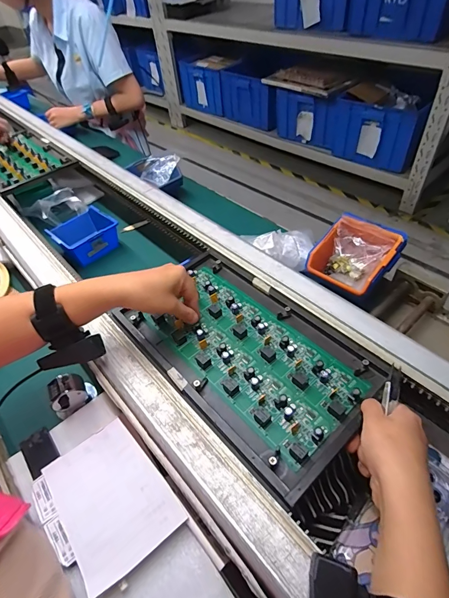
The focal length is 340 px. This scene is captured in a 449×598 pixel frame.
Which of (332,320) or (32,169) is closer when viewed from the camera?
(332,320)

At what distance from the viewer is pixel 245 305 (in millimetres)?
487

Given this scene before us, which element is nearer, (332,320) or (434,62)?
(332,320)

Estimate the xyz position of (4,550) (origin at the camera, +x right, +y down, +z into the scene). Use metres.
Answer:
(-0.165, 0.189, 0.257)

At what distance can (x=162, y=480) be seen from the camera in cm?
36.7

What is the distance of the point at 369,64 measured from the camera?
1.89 meters

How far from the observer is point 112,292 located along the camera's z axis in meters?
0.38

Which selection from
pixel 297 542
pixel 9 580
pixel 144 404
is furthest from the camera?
pixel 144 404

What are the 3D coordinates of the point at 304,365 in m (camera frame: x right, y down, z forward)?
(0.097, 0.081, 0.413)

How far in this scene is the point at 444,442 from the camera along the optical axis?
1.397 ft

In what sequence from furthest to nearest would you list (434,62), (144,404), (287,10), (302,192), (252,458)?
(302,192) > (287,10) > (434,62) > (144,404) > (252,458)

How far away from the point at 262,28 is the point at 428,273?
226.1cm

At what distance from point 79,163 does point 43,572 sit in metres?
0.85

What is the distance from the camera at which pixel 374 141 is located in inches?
77.21

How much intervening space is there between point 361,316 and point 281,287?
11.6cm

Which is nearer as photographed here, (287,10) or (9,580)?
(9,580)

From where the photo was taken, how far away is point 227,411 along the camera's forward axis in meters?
0.38

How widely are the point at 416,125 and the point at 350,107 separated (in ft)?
1.22

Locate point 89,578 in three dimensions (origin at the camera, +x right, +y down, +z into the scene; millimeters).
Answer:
(-125, 258, 317)

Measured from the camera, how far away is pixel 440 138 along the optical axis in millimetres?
1710

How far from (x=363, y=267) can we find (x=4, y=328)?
53.7cm

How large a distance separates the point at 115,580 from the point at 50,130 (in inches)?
47.40

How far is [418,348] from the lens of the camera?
0.41 meters
